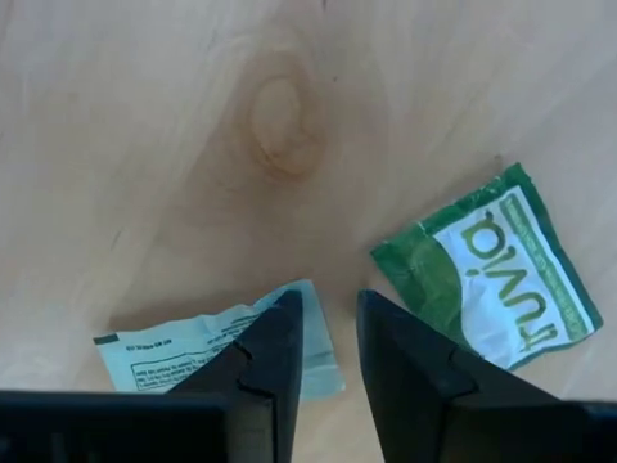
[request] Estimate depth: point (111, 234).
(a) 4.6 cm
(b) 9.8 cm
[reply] b
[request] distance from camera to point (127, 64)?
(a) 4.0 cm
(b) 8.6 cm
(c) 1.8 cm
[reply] b
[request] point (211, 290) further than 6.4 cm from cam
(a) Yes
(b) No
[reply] a
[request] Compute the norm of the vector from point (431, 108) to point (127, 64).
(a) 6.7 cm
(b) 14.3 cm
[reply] a
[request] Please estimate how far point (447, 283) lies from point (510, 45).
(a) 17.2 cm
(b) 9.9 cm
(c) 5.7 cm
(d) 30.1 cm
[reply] c
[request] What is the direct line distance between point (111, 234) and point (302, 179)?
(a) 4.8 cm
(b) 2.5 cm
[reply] a
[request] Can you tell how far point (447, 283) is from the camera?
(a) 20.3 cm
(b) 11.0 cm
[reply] b
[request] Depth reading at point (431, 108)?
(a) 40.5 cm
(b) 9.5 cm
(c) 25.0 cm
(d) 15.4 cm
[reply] b
